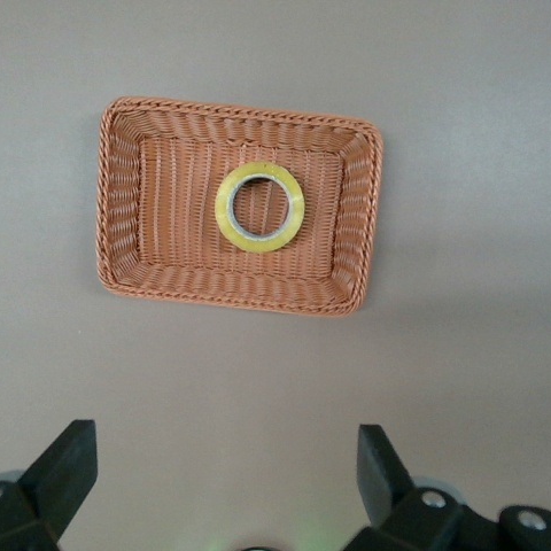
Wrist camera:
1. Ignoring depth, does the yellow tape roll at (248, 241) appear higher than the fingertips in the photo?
yes
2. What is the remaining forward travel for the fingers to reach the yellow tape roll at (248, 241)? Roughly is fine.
about 16 inches
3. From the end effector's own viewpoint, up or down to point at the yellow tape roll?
up
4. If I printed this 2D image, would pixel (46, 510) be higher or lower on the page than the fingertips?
lower
